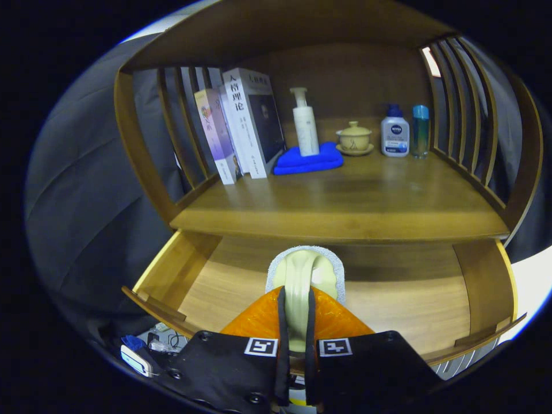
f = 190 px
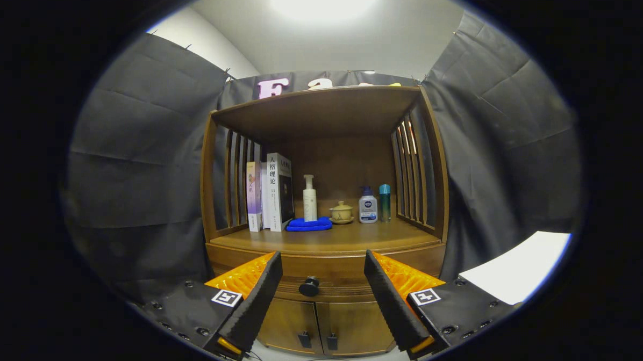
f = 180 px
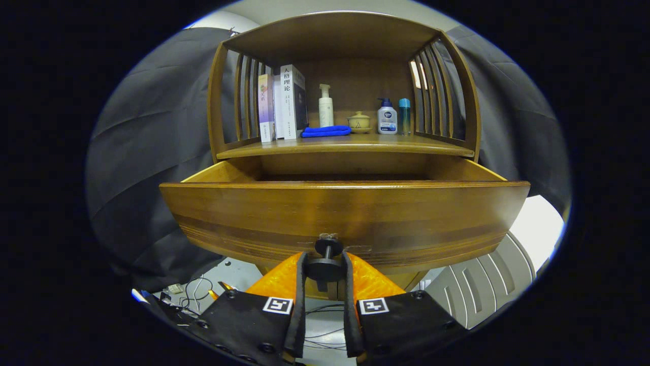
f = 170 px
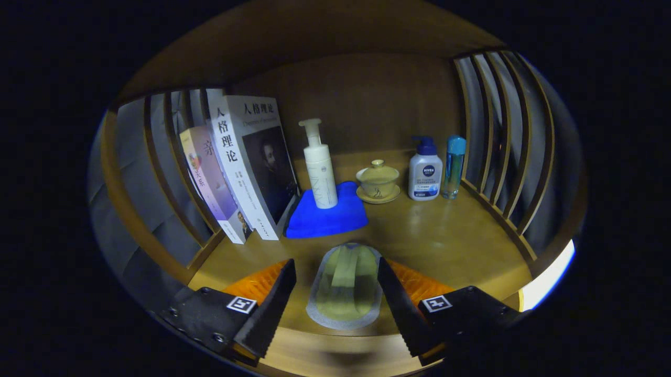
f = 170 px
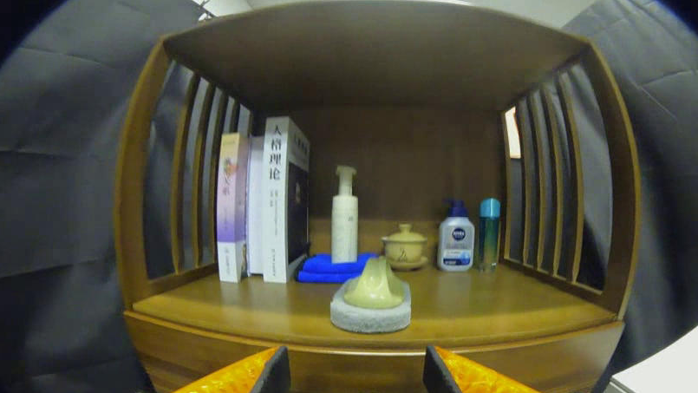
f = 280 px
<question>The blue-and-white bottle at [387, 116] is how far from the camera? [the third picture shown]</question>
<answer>44.3 centimetres.</answer>
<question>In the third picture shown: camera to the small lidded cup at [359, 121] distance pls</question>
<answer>46.3 centimetres.</answer>
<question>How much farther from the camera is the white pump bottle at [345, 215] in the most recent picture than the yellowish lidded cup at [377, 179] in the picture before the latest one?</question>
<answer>15.8 centimetres.</answer>
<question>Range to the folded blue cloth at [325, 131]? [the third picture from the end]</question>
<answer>42.1 centimetres.</answer>
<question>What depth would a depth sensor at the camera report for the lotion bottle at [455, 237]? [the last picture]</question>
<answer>44.5 centimetres.</answer>
